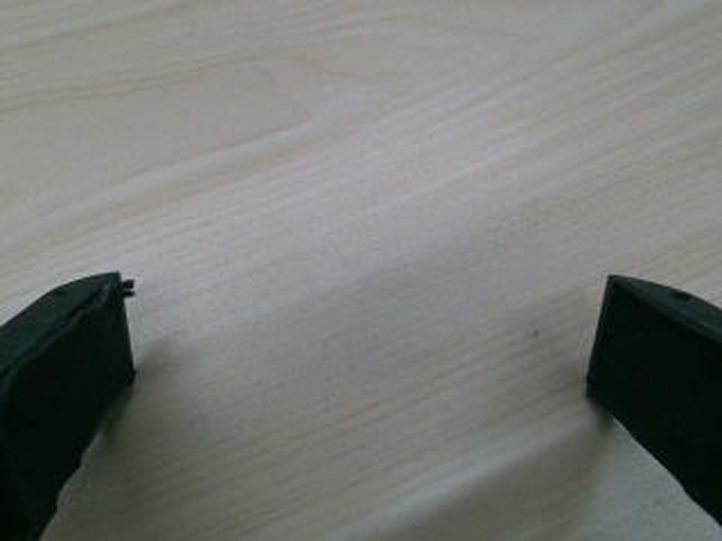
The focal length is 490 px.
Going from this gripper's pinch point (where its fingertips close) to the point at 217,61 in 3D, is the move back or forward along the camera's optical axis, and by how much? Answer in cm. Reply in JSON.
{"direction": "forward", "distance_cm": 2.2}

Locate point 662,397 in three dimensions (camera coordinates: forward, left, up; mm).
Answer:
(75, -44, -19)

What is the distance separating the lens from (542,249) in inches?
4.56

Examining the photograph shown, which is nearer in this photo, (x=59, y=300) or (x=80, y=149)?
(x=59, y=300)

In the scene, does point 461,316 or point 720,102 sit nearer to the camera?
point 461,316

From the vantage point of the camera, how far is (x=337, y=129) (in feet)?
0.418

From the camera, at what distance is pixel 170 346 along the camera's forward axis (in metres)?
0.099

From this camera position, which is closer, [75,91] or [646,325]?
[646,325]

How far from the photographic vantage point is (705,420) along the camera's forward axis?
6.9cm

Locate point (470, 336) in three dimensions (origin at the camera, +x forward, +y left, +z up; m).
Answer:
(0.105, -0.023, -0.014)

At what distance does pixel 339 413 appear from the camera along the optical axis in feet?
0.315

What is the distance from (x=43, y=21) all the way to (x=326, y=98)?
91 millimetres

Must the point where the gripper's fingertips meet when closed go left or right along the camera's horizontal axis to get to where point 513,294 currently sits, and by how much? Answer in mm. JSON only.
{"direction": "right", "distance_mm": 34}

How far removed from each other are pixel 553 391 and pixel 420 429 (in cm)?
2.8

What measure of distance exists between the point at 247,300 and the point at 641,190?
99 millimetres

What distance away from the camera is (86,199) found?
11.3 cm

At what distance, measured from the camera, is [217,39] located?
14.0 centimetres

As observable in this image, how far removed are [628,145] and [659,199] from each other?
1.7 cm

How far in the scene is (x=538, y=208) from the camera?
121 mm

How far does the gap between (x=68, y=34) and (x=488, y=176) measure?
0.418 ft

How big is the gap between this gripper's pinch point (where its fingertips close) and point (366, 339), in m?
0.013

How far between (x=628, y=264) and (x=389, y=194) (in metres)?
0.056

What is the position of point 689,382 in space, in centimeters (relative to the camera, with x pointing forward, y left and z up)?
(7.1, -4.5, -1.5)

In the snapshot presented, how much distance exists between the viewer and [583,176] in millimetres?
126

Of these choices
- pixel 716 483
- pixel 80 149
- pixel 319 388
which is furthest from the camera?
pixel 80 149

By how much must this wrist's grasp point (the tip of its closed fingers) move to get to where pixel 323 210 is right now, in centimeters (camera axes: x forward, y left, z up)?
(0.2, 0.8, 2.2)

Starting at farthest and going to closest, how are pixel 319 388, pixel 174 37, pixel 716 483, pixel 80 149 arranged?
pixel 174 37 > pixel 80 149 > pixel 319 388 > pixel 716 483
